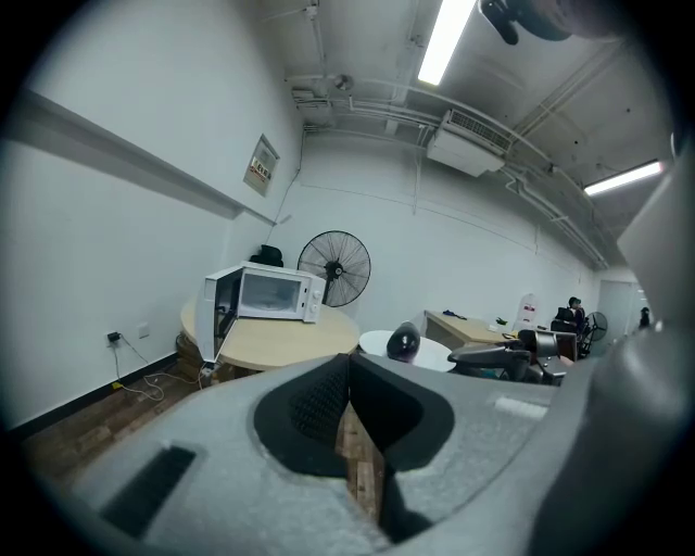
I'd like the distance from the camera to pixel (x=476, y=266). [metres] 2.14m
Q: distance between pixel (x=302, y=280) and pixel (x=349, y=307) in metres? 1.42m
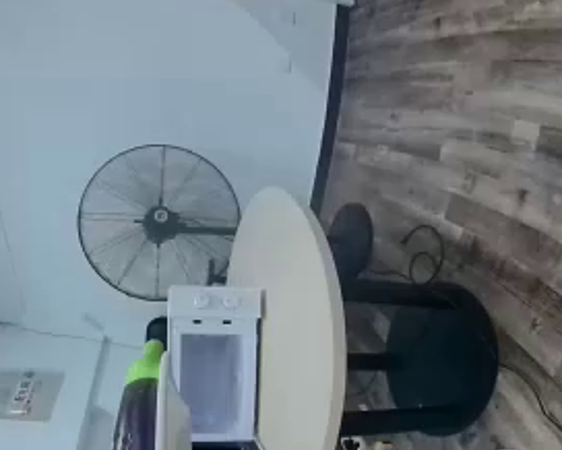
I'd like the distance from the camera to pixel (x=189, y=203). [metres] 1.55m
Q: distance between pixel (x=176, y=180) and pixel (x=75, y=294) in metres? 1.19m
